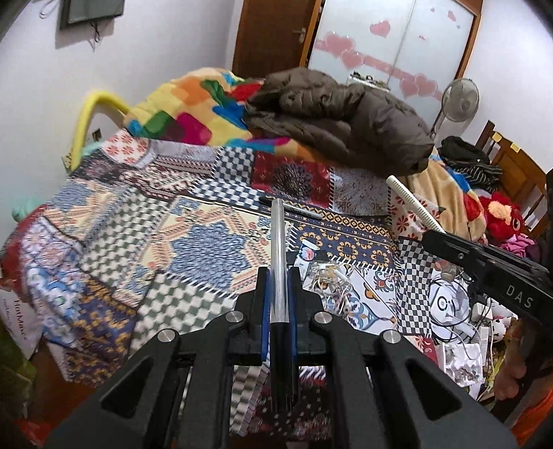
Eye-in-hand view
How far does the bed at pixel <99, 217> lie from the point of view of this shot, in millimeters? Format: JSON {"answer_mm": 323}
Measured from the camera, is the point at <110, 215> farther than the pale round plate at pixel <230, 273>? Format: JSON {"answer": null}
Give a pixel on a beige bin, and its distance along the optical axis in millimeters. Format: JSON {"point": null, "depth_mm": null}
Estimate, in the real 3D scene, the distance from the point at <301, 87> to the brown jacket at pixel <345, 120>. (Unit: millimeters) Format: JSON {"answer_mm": 210}
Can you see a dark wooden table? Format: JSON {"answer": false}
Need the closer of the point at <400, 123> and the point at <203, 40> to the camera. Format: JSON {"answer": "point at <400, 123>"}
